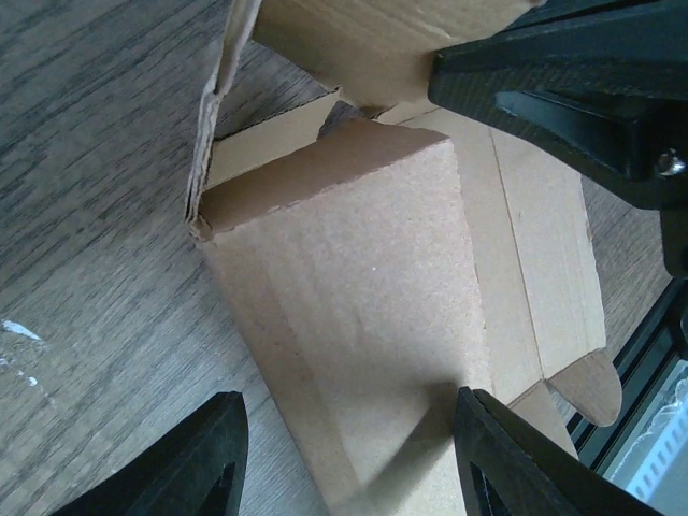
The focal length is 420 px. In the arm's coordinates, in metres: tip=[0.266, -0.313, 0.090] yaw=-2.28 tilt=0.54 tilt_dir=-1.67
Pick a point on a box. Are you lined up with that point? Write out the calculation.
Box: at (398, 266)
Going straight down, the gripper lands at: (351, 415)
Offset right in the image ≈ 0.003 m
Offset up in the image ≈ 0.036 m
Image right, in the arm's axes = (cos(yaw), sin(yaw)) = (cos(-2.28), sin(-2.28)) = (-0.651, -0.759)
Image up, in the arm's axes = (-sin(yaw), cos(yaw)) = (0.759, -0.651)
Move = offset right * image right + offset up * image up = 0.003 * (-0.651, -0.759) + 0.036 * (0.759, -0.651) = (0.025, -0.026) m
Goal = tip + move = (0.266, -0.313) + (0.025, -0.026) = (0.291, -0.339) m
Length of the move = sqrt(0.025^2 + (-0.026)^2) = 0.036 m
Lined up (within 0.02 m)? 0.036 >= 0.02, so no
